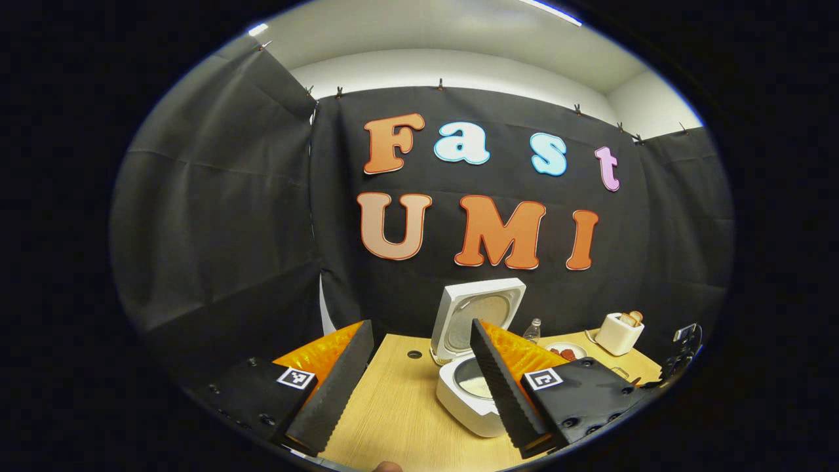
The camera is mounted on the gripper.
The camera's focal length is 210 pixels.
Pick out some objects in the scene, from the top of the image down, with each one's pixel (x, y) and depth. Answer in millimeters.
1. blue letter: [465, 141], 758 mm
2. blue letter: [550, 150], 706 mm
3. orange letter: [383, 158], 809 mm
4. orange letter: [373, 205], 843 mm
5. orange letter: [585, 220], 707 mm
6. orange letter: [484, 223], 767 mm
7. clear plastic bottle: [532, 334], 547 mm
8. white rice cooker: [462, 389], 326 mm

